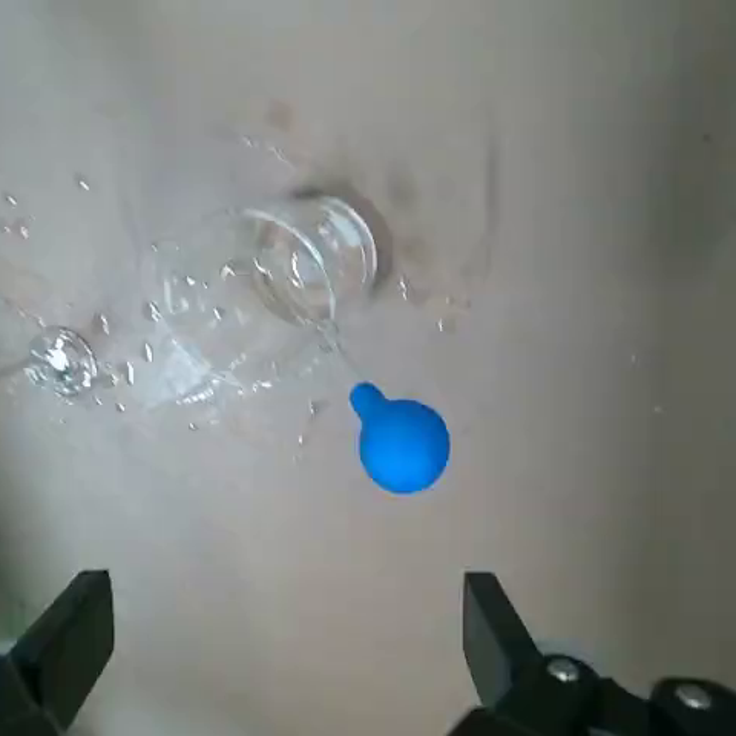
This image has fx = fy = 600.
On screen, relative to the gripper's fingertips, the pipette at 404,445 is higher.
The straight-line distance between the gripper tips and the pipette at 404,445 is 2.7 inches.
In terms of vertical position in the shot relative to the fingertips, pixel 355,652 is further down.
